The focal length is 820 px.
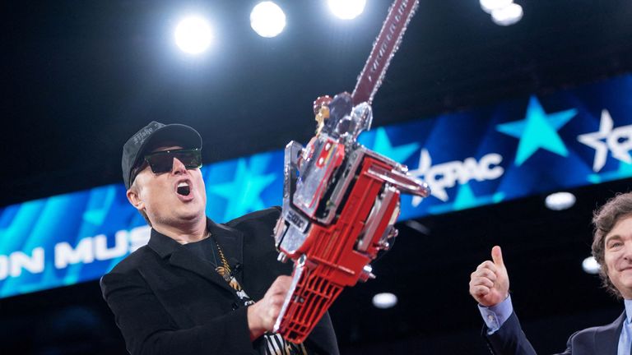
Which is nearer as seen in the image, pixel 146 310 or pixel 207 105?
pixel 146 310

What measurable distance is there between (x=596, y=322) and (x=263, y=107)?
2932 millimetres

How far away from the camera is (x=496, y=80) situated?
5.53m

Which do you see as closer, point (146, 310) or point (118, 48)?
point (146, 310)

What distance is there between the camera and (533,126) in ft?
17.6

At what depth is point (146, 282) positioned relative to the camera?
7.71 ft

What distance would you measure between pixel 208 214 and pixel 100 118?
1.11 metres

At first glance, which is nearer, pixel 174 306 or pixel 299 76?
pixel 174 306

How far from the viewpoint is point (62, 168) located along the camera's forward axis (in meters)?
6.43

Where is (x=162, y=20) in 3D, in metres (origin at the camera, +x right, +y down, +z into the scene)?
(-1.00, -1.03, 5.33)

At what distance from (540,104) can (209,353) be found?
385 cm

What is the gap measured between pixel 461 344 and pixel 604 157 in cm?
202

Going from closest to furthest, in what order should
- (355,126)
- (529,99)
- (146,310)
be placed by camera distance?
1. (355,126)
2. (146,310)
3. (529,99)

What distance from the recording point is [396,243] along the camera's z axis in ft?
19.5

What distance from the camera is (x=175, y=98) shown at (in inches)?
232

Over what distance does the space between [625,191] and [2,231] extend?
14.9ft

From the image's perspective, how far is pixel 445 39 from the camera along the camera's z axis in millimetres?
5531

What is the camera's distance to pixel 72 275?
6.04 m

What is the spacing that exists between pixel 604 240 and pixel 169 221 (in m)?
1.52

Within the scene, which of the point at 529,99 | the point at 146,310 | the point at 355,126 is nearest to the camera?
the point at 355,126

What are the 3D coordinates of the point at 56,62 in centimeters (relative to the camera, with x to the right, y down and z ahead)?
(-180, -79, 566)

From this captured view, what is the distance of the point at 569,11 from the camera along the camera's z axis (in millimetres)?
5371

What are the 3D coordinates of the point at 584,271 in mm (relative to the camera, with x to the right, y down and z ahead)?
(2014, 706, 6133)
